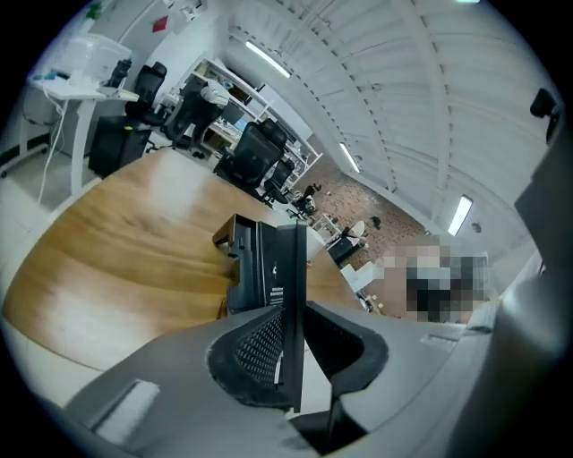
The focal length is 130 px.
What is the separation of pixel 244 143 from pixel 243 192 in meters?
0.882

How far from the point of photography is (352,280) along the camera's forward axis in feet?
8.750

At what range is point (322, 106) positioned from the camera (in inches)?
100.82

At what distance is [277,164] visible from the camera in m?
2.323

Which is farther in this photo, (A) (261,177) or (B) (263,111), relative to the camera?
(B) (263,111)

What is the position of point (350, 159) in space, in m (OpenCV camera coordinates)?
(1.655, -1.887, 3.182)

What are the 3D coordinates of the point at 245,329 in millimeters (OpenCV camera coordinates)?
(-26, 60, 68)

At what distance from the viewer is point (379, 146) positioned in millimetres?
2199

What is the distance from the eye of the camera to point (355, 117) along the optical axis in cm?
213.2

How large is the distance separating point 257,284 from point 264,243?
0.063 meters

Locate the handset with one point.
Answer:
(291,295)

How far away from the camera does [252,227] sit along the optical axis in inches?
8.35

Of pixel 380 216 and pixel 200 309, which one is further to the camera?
pixel 380 216

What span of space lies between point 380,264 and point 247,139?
3.411 meters

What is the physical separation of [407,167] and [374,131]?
3.234 ft

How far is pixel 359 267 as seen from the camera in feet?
9.925

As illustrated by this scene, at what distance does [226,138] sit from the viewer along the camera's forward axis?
188.4cm

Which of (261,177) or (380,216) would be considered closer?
(261,177)
